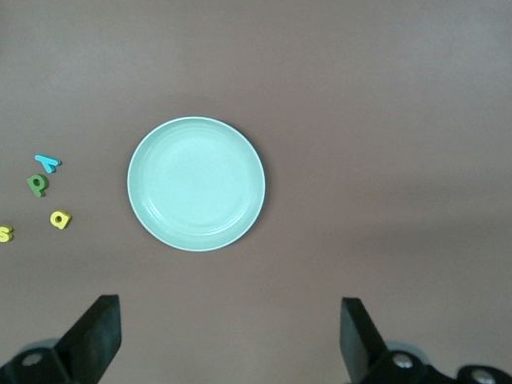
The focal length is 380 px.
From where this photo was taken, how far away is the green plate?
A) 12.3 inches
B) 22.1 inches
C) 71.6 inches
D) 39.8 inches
B
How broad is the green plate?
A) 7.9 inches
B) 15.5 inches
A
